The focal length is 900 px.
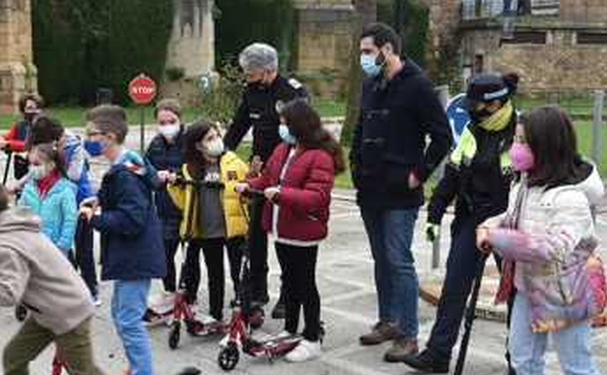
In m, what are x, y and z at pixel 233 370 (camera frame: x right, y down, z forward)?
(-0.46, 1.19, 5.84)

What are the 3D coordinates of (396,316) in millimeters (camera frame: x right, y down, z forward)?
(654, 902, 6369)

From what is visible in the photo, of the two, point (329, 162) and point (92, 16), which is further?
point (92, 16)

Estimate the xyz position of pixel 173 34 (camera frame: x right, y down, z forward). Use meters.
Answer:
(-4.48, -5.27, 30.60)

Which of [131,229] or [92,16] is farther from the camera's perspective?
[92,16]

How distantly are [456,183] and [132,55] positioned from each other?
1004 inches

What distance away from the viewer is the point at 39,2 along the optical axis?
27754 mm

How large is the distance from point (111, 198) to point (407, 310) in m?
2.21

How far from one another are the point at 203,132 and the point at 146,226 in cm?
134

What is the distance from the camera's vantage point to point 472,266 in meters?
5.66

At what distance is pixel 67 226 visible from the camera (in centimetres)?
565

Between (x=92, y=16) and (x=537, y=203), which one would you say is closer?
(x=537, y=203)

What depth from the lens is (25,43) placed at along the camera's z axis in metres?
25.4

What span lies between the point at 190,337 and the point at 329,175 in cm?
170

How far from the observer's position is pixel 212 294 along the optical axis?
22.3 feet

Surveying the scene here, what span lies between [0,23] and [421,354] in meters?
20.9

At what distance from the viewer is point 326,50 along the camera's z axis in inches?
1338

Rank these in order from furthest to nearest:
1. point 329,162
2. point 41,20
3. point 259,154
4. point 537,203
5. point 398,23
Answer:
1. point 41,20
2. point 398,23
3. point 259,154
4. point 329,162
5. point 537,203

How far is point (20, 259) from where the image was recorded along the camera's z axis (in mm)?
4031

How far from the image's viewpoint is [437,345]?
18.9 feet

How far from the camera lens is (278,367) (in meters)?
5.98

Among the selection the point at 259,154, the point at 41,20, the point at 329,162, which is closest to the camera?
the point at 329,162

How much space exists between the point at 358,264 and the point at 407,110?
359 cm
